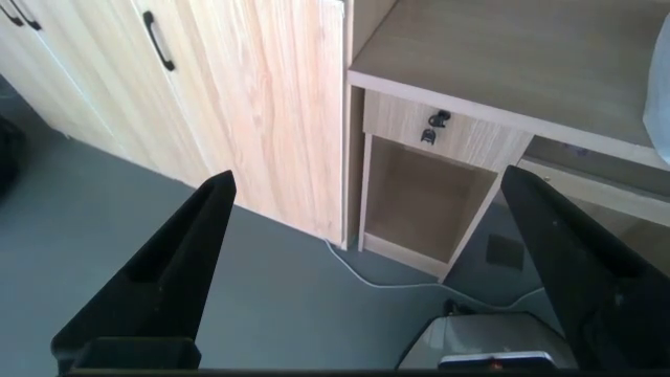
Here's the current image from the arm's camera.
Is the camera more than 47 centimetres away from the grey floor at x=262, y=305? Yes
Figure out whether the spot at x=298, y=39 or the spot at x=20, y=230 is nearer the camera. The spot at x=298, y=39
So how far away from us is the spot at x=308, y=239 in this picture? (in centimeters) About 121.2 centimetres
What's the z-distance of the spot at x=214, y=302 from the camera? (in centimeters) About 106.8 centimetres
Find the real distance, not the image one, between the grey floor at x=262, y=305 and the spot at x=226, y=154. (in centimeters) About 47.7 centimetres
